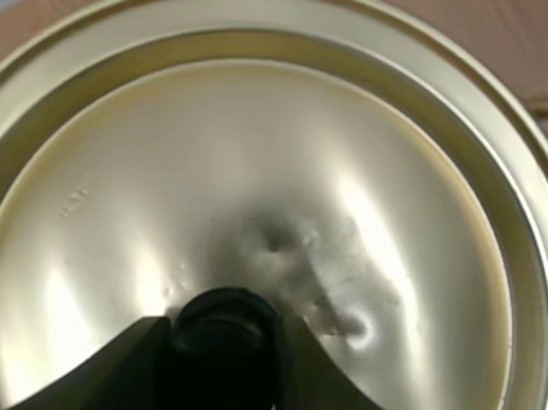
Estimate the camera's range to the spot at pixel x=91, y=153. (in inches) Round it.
Looks like 6 inches.
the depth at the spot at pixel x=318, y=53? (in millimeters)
It's about 149 millimeters away.
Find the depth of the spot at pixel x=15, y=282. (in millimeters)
Somewhere near 155 millimeters.
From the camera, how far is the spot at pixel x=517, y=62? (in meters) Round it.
The camera is 0.23 meters from the spot at pixel x=517, y=62.
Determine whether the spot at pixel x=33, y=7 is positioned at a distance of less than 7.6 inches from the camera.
nope
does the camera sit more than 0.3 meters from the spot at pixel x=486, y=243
nope
